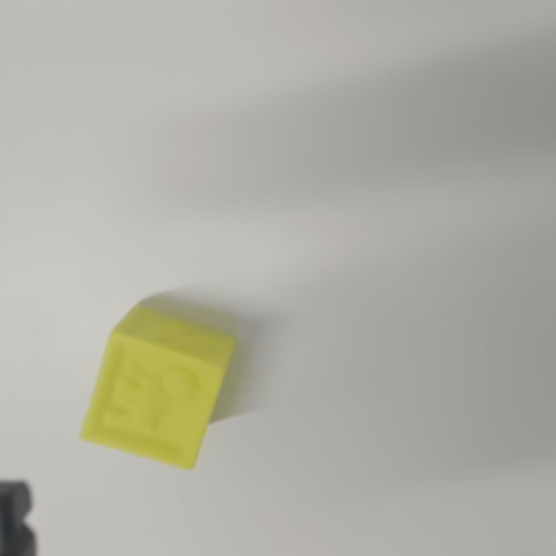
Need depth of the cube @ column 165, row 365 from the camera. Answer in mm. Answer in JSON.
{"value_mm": 307}

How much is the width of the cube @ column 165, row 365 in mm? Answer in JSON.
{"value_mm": 53}

